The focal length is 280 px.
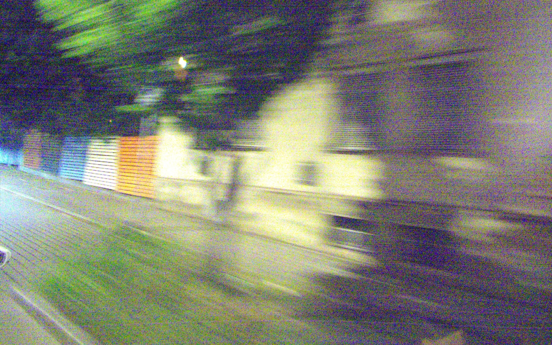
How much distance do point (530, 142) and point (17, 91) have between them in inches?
811

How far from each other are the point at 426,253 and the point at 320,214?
190 centimetres

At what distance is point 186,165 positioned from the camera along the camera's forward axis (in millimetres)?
7696

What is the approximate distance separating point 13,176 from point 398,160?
1448cm

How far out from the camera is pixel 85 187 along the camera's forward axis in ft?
34.5

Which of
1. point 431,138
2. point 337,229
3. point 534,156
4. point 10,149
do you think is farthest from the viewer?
point 10,149

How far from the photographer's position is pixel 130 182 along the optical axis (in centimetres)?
912

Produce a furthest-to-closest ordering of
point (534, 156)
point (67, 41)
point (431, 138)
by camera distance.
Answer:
1. point (431, 138)
2. point (534, 156)
3. point (67, 41)

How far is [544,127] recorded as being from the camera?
3.95 meters

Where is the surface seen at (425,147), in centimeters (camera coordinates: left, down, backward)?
(-256, -54, -487)

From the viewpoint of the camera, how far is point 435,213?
454 centimetres

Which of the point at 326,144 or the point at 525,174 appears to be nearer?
the point at 525,174

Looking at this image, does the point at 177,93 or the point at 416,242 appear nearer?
the point at 177,93

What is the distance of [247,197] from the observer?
6480mm

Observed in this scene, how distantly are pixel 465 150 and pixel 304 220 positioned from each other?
3011 millimetres

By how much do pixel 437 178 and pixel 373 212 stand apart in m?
1.14

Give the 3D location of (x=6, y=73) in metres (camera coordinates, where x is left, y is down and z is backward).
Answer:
(10.85, -4.12, -11.36)

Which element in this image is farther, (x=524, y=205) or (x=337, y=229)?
(x=337, y=229)

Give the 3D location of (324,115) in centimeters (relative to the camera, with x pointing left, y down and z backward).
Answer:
(-95, -124, -567)

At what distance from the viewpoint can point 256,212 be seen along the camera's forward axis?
636 centimetres

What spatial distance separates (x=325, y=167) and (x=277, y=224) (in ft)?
5.07

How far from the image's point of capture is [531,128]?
406cm

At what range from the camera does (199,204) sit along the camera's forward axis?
7.32 meters
